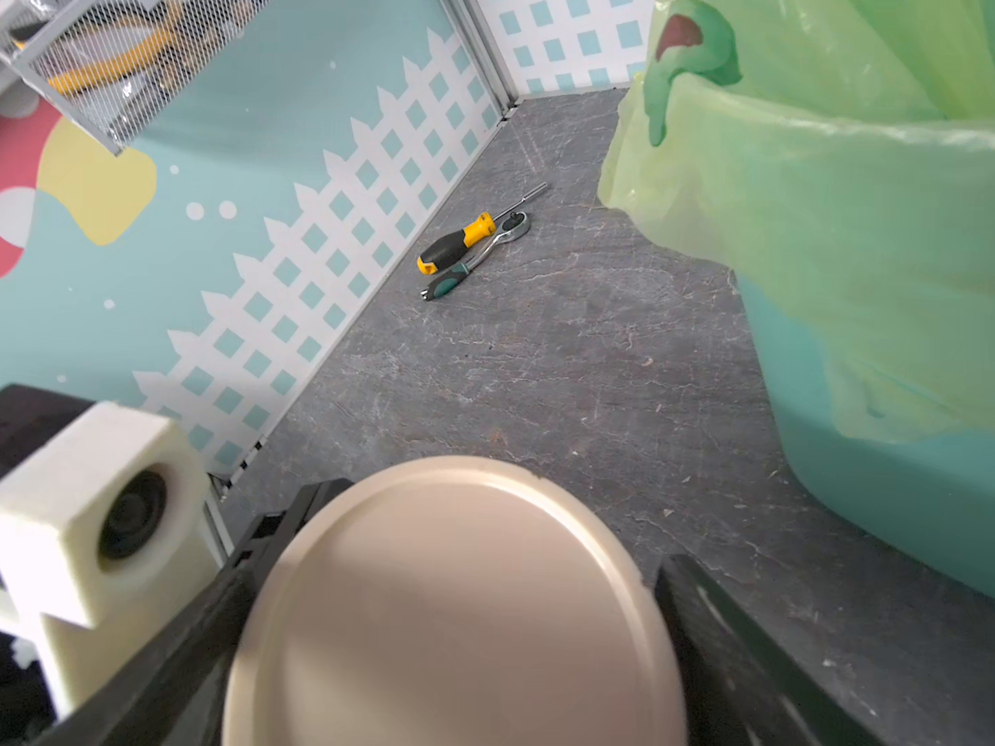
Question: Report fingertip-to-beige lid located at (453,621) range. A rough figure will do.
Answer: 0.01 m away.

